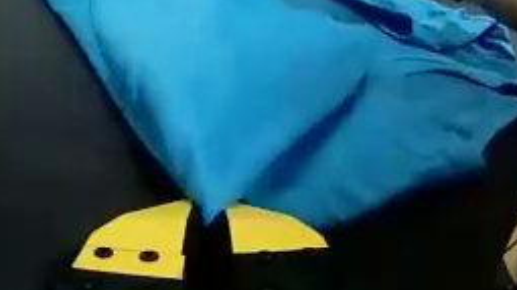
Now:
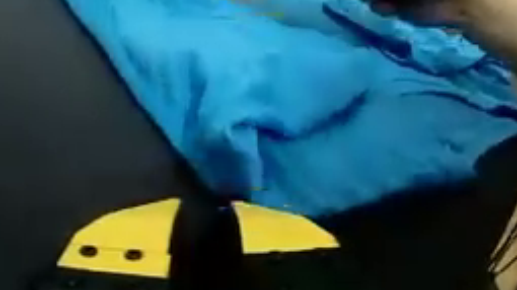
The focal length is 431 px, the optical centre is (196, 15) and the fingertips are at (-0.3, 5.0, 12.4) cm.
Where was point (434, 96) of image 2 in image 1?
[437, 74]
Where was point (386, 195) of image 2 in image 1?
[393, 194]
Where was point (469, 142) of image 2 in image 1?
[476, 127]
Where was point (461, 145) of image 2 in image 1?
[468, 130]
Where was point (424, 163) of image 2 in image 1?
[432, 155]
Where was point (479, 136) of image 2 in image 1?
[486, 119]
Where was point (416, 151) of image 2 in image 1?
[422, 141]
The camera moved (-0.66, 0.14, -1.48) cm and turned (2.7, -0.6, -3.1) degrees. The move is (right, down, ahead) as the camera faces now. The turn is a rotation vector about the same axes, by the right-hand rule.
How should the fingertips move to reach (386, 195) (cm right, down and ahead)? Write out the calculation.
In image 1: (393, 194)
Lens distortion: too large to triangulate
Estimated depth ≈ 15.9 cm
Right of the camera ≈ 8.1 cm
Down from the camera ≈ 7.7 cm
From the fingertips = (right, down, depth) - fingertips = (8.1, 7.7, 15.9) - (-0.3, 5.0, 12.4) = (8.4, 2.7, 3.5) cm
Is that point where the fingertips would close? no
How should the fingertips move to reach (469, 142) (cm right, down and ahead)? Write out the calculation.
In image 1: (476, 127)
Lens distortion: too large to triangulate
Estimated depth ≈ 22.0 cm
Right of the camera ≈ 16.9 cm
Down from the camera ≈ 7.9 cm
From the fingertips = (right, down, depth) - fingertips = (16.9, 7.9, 22.0) - (-0.3, 5.0, 12.4) = (17.2, 2.9, 9.6) cm
Is that point where the fingertips would close? no
